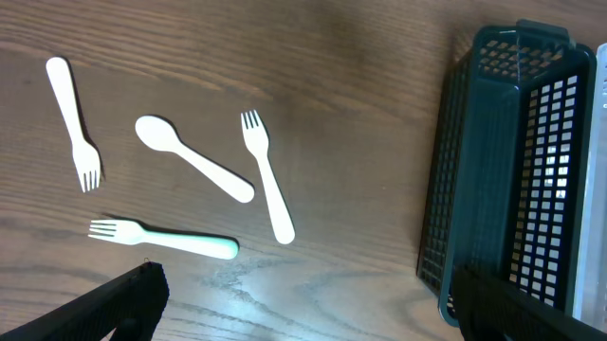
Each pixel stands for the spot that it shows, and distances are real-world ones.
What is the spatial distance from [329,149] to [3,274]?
385 millimetres

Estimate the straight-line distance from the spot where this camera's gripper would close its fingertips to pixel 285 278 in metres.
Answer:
0.276

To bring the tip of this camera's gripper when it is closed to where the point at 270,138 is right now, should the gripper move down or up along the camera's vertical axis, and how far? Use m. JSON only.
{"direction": "up", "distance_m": 0.072}

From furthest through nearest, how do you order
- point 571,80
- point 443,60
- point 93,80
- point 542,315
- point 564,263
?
point 443,60, point 93,80, point 571,80, point 564,263, point 542,315

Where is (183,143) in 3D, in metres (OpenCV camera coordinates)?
(-0.142, -0.032, 0.356)

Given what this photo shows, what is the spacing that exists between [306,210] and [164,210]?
0.163m

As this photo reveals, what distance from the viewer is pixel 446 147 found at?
13.58 inches

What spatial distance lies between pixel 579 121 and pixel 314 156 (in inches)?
10.69

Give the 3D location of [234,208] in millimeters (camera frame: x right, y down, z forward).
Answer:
(-82, 44, 356)

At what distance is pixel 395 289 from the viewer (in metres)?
0.363

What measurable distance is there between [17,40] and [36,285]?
279 mm

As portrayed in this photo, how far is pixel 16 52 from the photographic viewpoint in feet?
1.147

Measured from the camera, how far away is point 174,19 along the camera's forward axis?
1.201 ft

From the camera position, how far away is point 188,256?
1.144 ft

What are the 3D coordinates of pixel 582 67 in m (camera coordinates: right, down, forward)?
(0.280, -0.104, 0.309)

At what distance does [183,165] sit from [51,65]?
0.616 feet

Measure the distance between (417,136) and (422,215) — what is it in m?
0.096

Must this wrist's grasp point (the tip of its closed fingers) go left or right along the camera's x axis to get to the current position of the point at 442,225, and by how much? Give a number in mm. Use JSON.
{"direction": "right", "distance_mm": 142}

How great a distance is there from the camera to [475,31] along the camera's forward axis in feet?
1.294

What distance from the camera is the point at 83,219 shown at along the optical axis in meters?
0.343

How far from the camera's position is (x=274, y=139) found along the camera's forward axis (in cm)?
36.5

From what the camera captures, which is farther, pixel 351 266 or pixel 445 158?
pixel 351 266

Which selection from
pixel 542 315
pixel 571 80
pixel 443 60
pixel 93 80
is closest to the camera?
pixel 542 315

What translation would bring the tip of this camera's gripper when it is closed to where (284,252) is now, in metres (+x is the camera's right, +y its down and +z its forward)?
(-0.024, 0.061, 0.262)

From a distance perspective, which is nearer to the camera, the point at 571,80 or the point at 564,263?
the point at 564,263

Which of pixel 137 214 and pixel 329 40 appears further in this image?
pixel 329 40

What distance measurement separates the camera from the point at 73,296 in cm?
33.7
